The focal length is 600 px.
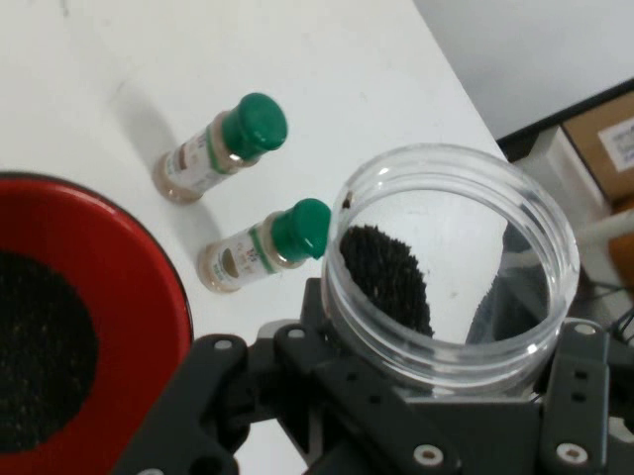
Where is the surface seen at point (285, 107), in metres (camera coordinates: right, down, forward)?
(-0.029, -0.116, 0.535)

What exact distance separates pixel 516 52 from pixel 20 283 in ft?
3.472

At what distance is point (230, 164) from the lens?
373 millimetres

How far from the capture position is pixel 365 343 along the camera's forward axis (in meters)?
0.144

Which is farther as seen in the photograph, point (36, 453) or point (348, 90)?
point (348, 90)

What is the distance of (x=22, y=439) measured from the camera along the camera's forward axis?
29.2 centimetres

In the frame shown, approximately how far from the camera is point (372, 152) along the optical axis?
2.005 feet

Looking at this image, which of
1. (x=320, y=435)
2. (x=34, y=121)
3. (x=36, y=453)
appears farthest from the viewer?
(x=34, y=121)

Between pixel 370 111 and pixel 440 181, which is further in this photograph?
pixel 370 111

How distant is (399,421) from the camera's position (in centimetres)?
10.1

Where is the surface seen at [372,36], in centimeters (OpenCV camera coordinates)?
(6.2, -22.7, 68.0)

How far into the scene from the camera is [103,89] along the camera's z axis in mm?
407

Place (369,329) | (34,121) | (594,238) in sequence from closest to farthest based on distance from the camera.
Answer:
1. (369,329)
2. (34,121)
3. (594,238)

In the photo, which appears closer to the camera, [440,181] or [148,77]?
[440,181]

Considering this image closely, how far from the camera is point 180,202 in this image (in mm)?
419

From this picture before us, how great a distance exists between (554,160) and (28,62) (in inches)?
42.24

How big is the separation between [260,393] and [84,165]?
0.288 meters

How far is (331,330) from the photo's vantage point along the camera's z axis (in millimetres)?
151

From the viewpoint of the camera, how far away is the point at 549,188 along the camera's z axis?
4.039 ft

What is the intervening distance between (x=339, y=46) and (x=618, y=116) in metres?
0.863

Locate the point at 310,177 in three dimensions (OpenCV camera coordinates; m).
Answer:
(-0.007, -0.053, 0.530)

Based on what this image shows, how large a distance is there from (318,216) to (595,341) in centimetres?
23.1

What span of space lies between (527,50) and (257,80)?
793 millimetres
